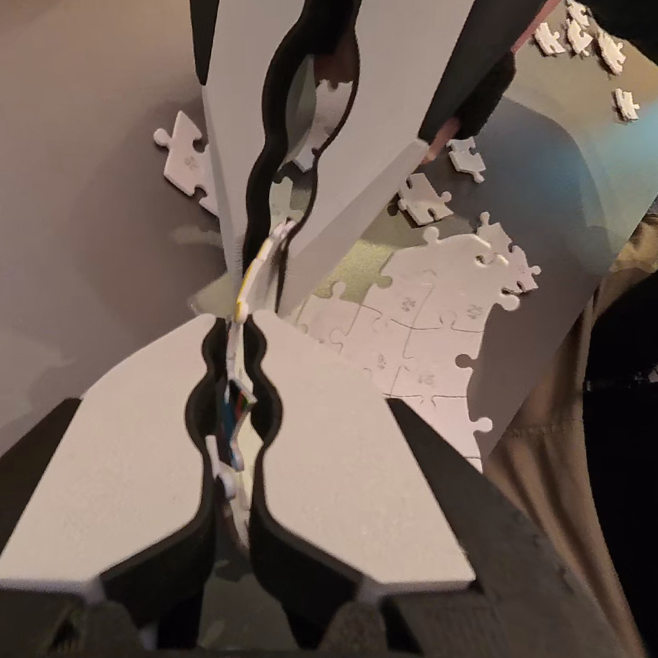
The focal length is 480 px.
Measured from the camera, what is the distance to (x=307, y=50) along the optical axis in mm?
141

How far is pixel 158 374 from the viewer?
95mm

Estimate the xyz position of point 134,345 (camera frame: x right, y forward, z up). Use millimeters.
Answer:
(-64, 146, -5)

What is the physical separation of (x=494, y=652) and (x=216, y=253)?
0.148 metres

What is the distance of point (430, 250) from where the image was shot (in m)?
0.205

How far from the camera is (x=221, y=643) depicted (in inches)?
5.58

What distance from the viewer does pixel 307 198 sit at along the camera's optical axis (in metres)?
0.212

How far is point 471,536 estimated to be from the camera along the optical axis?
0.072 m

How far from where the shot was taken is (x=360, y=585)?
6.3cm

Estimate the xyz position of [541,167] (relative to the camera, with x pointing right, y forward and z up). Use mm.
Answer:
(133, 366, 106)

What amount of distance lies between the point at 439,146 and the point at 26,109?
0.131 meters

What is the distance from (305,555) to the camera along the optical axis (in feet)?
0.214

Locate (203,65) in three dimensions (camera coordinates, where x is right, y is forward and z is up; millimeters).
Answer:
(-37, 135, 73)

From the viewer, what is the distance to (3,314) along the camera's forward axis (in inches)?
4.81
